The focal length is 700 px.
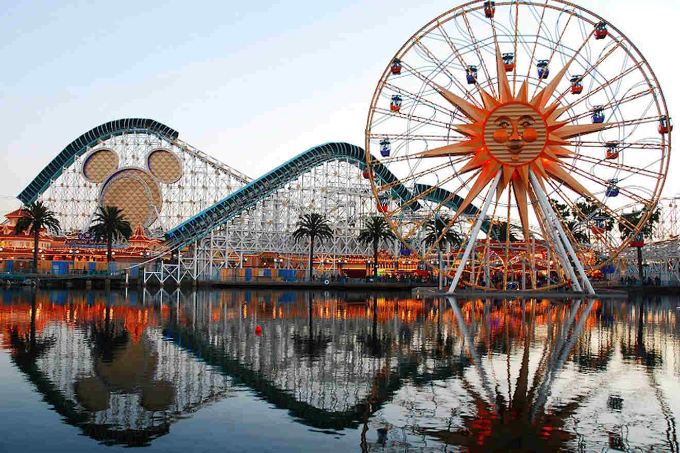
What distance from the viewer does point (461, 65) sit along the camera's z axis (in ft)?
140

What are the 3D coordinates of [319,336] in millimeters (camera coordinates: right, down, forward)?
(-770, 4183, 26438)

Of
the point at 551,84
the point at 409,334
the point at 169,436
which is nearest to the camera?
the point at 169,436

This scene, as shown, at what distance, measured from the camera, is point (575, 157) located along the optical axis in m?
42.2

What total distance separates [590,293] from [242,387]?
130ft

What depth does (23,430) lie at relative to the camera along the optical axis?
12.7 metres

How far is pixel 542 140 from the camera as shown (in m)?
42.5

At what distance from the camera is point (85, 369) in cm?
1842

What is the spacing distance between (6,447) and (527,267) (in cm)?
6298

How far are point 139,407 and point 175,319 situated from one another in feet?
61.9

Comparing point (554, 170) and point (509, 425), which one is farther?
point (554, 170)

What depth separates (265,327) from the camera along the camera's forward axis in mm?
29516

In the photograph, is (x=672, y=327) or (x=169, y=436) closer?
(x=169, y=436)

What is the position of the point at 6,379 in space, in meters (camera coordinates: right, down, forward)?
(-8.17, 3.75, 17.14)

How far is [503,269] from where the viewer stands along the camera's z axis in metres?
59.9

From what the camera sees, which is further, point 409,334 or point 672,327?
point 672,327

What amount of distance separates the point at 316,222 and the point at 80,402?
201ft

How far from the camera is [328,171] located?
78.8m

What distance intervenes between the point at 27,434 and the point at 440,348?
553 inches

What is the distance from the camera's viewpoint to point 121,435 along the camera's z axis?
12531 mm

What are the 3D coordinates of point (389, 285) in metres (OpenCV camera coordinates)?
(5.09, 6.16, 72.31)

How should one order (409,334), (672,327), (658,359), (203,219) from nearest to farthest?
(658,359) < (409,334) < (672,327) < (203,219)

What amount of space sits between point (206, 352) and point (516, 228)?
173 feet
